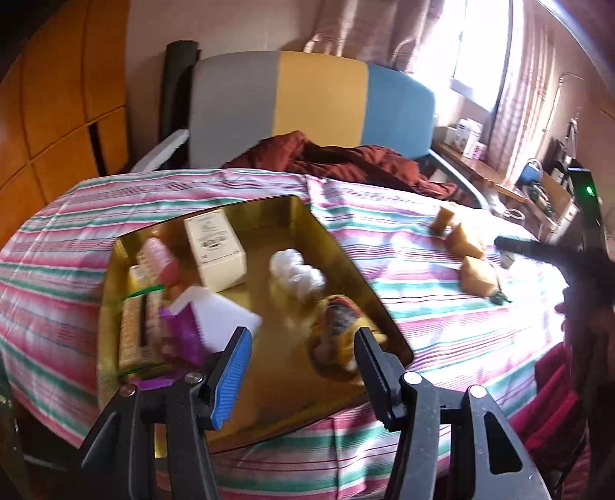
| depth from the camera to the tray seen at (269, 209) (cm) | 34 |
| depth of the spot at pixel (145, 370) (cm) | 18 |
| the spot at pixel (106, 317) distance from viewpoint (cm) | 18 |
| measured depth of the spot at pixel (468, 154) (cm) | 103 |
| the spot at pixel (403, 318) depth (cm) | 27 |
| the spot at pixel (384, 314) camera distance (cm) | 22 |
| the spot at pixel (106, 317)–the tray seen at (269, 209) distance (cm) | 26 |
